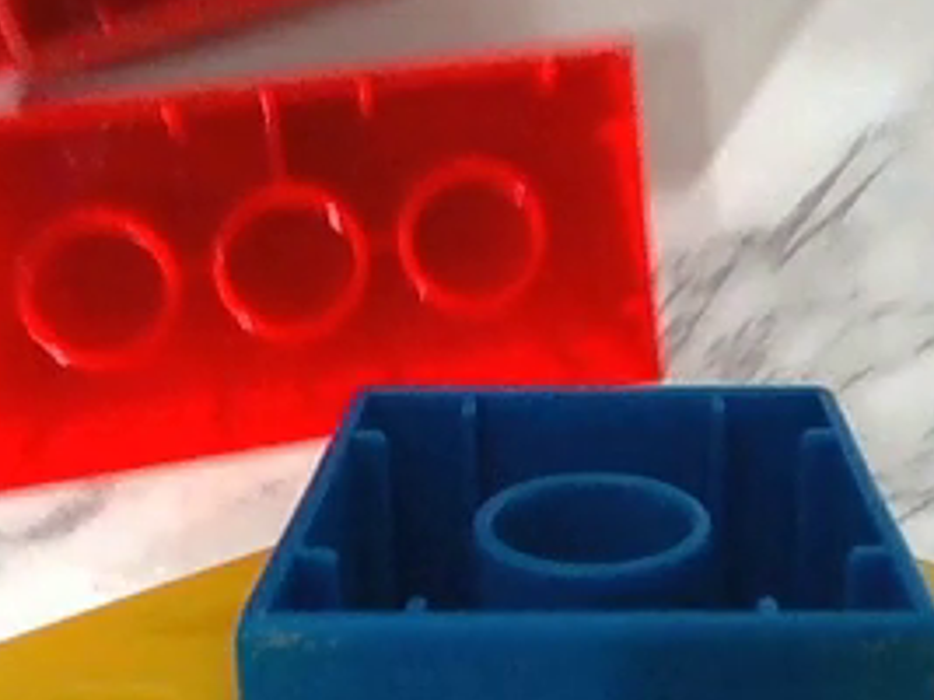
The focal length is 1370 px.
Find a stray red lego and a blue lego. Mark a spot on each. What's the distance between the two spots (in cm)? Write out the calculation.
Stray red lego: at (141, 281), depth: about 11.6 cm
Blue lego: at (592, 656), depth: about 6.6 cm
Gap in the image plane: about 4.1 cm
Depth gap = 11.6 - 6.6 = 5.0 cm
Distance = sqrt(gap in the image plane^2 + depth gap^2) = sqrt(4.1^2 + 5.0^2) = 6.5 cm
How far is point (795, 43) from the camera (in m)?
0.15
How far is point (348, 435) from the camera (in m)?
0.09
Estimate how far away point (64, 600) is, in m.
0.14
